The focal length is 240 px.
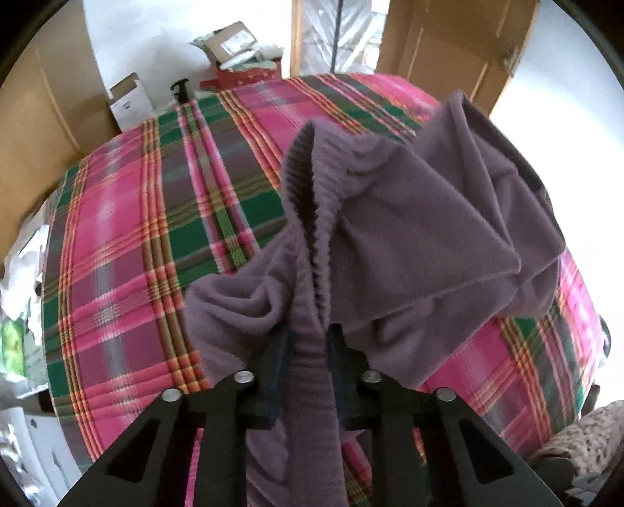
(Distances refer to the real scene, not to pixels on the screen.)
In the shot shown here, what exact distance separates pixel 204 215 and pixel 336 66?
183.3 cm

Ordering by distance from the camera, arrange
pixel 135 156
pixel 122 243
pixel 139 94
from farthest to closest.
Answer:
pixel 139 94 → pixel 135 156 → pixel 122 243

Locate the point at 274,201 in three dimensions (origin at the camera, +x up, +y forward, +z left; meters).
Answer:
(0.063, 0.219, 0.034)

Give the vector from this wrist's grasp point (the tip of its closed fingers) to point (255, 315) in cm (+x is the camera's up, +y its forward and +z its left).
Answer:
(1.1, -1.2, 2.8)

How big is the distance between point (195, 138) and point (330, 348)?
312 mm

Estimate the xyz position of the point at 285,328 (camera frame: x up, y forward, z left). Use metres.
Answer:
(-0.028, 0.108, 0.012)

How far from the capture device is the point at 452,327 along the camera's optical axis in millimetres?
158

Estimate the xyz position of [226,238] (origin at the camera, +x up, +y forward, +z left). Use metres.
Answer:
(0.025, 0.200, 0.073)

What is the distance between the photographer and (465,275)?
119mm

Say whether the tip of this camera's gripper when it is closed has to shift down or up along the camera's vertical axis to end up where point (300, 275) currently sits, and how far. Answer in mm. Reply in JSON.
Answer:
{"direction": "up", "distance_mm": 31}

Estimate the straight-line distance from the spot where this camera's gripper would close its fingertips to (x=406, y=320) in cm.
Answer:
7.4

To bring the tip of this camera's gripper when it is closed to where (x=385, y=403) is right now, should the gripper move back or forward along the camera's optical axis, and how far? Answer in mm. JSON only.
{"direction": "back", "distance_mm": 68}

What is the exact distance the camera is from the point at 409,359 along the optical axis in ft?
0.512

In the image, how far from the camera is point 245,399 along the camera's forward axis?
6.8 centimetres

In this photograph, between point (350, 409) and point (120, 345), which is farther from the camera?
point (120, 345)

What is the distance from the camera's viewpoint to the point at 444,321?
160mm

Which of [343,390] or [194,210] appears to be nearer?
[343,390]

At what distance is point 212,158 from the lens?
0.800 ft

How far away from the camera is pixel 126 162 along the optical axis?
0.811ft

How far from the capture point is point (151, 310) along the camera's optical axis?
0.168m

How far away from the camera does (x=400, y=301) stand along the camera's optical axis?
135mm

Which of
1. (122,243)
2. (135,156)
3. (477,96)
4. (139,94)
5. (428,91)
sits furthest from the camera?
(428,91)

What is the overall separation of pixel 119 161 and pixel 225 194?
223 millimetres

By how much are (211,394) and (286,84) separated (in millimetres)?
468

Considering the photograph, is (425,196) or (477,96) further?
(477,96)

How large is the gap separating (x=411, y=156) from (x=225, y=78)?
1049 millimetres

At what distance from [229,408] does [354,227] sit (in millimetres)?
119
